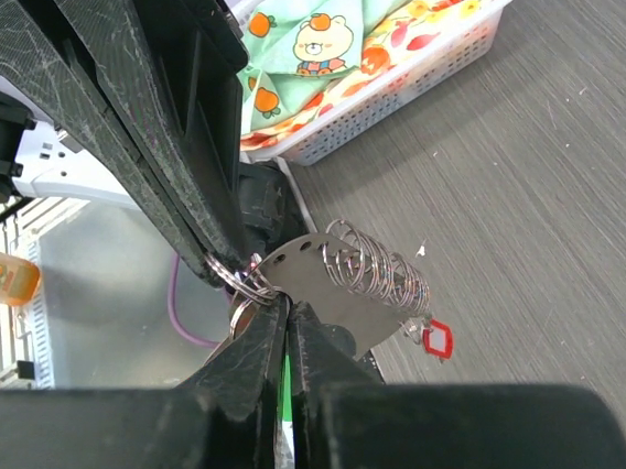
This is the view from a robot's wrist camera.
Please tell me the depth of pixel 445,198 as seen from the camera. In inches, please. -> approx. 22 in
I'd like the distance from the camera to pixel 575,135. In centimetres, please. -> approx. 52 cm
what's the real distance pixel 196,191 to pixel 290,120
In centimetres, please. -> approx. 45 cm
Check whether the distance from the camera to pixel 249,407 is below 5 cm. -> no
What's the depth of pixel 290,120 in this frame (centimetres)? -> approx. 55 cm
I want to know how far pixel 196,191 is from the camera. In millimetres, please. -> approx. 123 mm
